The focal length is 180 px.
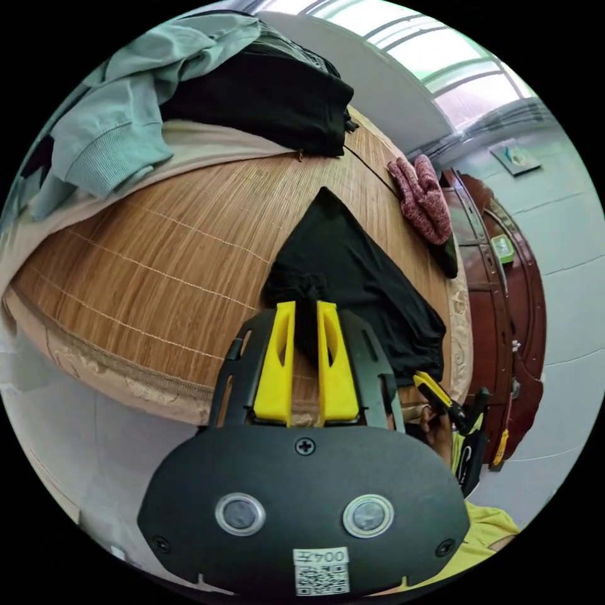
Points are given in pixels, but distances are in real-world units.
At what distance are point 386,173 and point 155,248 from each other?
85.6cm

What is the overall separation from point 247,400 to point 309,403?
200mm

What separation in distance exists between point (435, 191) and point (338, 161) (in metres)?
0.38

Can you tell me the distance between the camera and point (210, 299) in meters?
0.19

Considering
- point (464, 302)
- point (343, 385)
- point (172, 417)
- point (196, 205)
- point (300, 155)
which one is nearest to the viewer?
point (343, 385)

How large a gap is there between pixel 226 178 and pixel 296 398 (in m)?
0.36

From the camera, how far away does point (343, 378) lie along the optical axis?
0.238 feet

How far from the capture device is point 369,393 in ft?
0.22

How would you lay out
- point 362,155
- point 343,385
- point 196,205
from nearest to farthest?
point 343,385 → point 196,205 → point 362,155

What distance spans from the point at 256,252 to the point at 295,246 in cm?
6.6

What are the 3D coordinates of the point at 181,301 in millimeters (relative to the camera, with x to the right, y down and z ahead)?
(-140, -6, 171)

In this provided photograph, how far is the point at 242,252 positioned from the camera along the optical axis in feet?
0.73

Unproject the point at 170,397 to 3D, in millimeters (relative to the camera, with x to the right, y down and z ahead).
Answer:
(-147, 98, 144)

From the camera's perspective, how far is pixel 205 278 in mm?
191

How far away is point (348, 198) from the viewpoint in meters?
0.39

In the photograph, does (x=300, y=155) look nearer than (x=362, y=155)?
Yes

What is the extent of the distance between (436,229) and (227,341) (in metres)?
0.84

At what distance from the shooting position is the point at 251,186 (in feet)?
0.83

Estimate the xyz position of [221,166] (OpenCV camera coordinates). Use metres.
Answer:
(-0.144, -0.240, 0.225)

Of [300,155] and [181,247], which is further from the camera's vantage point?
[300,155]

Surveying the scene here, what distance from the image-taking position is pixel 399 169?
0.57 meters

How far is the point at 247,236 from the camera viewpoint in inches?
9.10

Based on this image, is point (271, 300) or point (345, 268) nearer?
point (271, 300)
